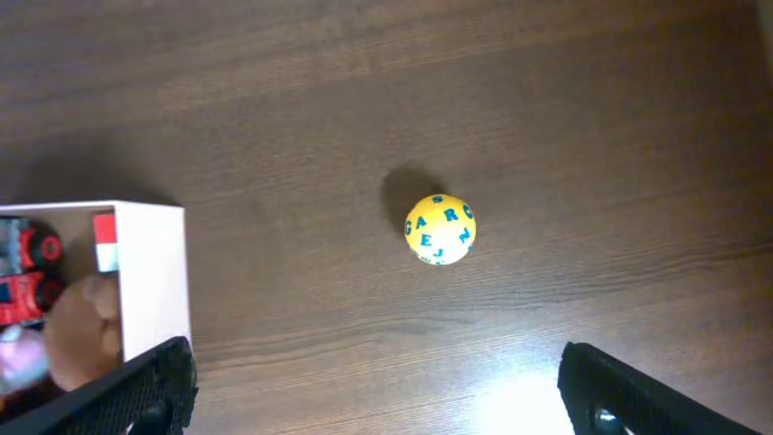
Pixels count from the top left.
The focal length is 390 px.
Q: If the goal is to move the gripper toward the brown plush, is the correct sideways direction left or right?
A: left
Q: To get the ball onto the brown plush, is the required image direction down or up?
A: down
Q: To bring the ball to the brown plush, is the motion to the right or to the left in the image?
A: left
